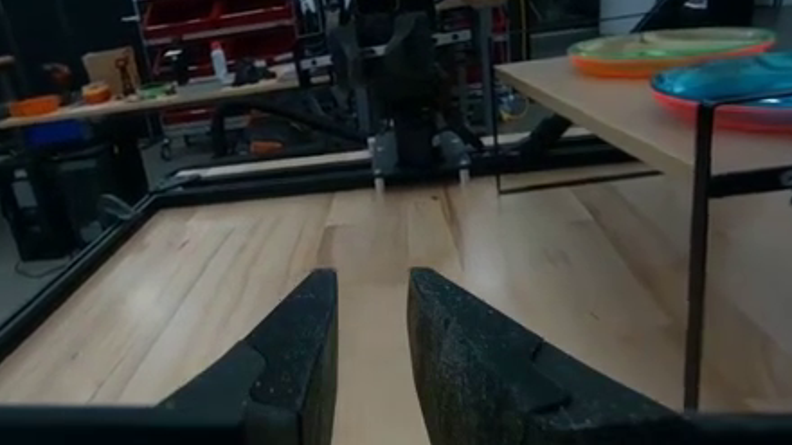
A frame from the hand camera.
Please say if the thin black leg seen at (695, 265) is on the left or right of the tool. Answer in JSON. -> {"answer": "right"}
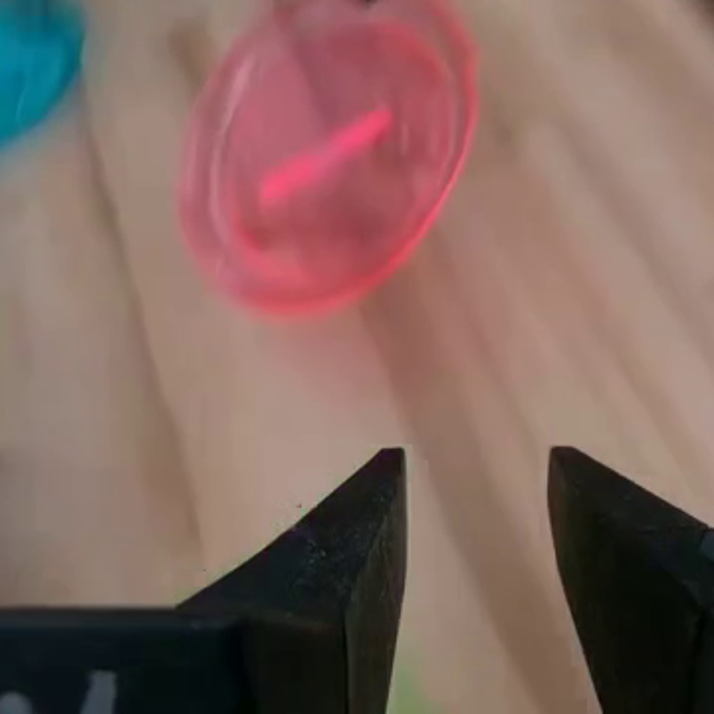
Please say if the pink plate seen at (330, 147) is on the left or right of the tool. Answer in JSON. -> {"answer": "left"}
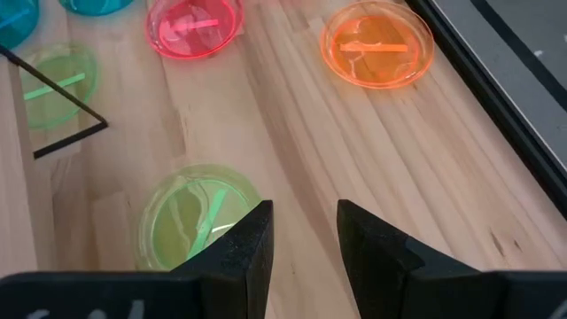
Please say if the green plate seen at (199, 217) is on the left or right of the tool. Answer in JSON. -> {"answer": "left"}
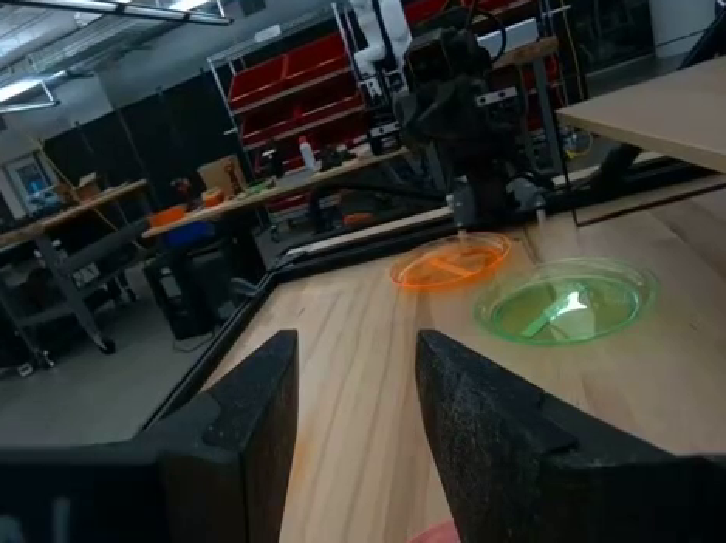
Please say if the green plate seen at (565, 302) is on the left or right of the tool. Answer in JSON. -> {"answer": "right"}
